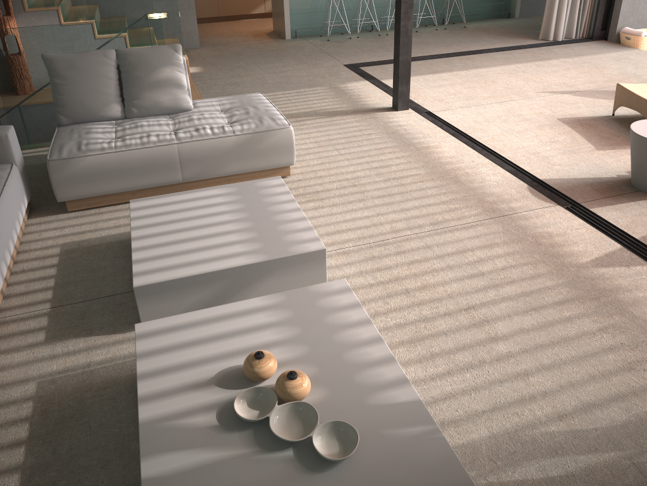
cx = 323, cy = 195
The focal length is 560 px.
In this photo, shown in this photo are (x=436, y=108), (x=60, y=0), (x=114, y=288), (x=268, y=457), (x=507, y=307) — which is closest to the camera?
(x=268, y=457)

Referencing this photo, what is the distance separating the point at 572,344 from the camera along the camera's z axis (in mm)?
2420

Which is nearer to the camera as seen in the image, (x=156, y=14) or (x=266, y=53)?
(x=156, y=14)

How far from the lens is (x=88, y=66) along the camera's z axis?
3.91 metres

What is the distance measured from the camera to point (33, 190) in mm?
3967

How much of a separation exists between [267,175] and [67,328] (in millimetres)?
1752

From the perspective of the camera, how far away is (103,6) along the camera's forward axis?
6298 millimetres

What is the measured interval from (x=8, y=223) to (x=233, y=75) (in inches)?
159

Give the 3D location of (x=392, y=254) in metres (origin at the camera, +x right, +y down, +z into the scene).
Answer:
(0.38, 0.32, 3.09)

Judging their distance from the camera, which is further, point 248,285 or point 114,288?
point 114,288

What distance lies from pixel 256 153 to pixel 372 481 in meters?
2.56

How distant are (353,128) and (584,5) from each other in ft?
16.0

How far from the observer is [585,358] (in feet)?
7.69

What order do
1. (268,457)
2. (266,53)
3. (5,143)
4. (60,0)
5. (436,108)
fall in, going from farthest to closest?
(266,53), (60,0), (436,108), (5,143), (268,457)

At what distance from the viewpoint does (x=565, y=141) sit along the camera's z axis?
4550mm

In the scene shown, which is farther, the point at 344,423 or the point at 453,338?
the point at 453,338

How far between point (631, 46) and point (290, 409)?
24.8ft

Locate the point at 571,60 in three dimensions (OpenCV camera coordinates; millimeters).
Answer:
(3068, -1675, 6908)

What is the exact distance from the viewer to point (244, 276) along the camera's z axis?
8.61 ft

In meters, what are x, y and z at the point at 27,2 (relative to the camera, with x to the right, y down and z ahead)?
(-3.21, -2.10, 6.05)

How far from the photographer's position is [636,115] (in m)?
5.06

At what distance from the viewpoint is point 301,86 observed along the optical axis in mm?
6148

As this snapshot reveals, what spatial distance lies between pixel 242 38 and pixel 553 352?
287 inches
